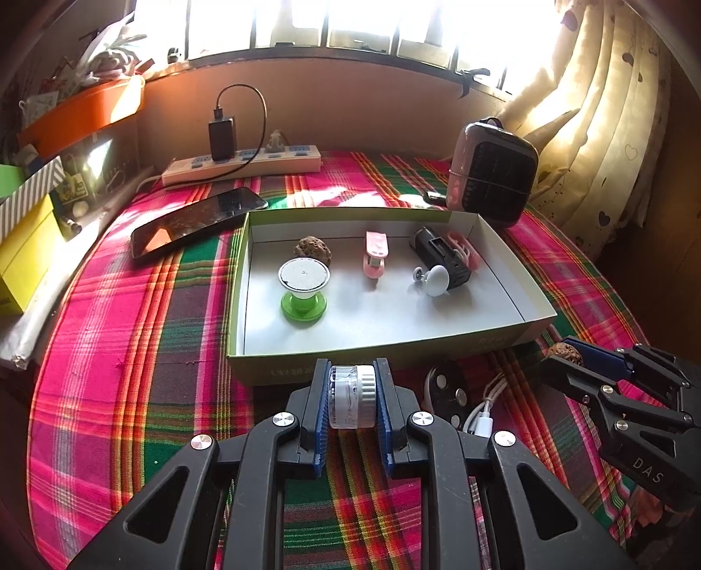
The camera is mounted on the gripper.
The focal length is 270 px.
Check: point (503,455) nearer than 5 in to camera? Yes
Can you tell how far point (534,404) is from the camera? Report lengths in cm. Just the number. 15.8
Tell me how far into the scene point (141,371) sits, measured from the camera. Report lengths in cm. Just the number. 14.2
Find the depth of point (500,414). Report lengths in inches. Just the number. 6.0
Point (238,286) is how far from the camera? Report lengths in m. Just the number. 0.169
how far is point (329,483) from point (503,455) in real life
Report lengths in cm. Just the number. 9.9
